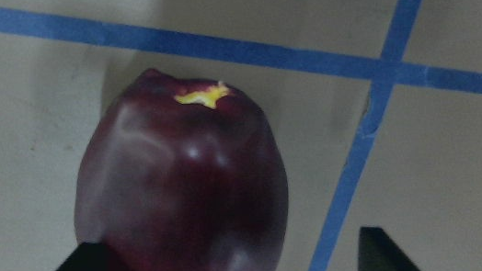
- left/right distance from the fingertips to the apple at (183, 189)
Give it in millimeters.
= left: 15
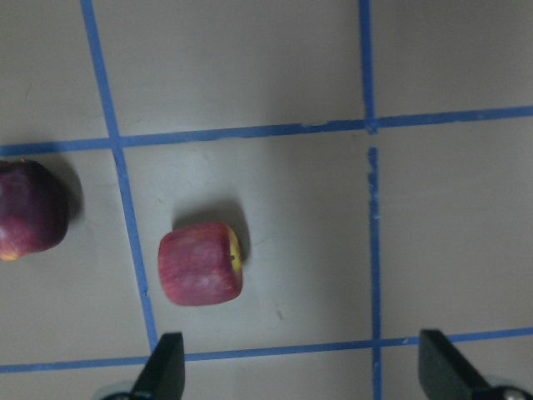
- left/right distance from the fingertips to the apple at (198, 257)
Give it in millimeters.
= left: 73
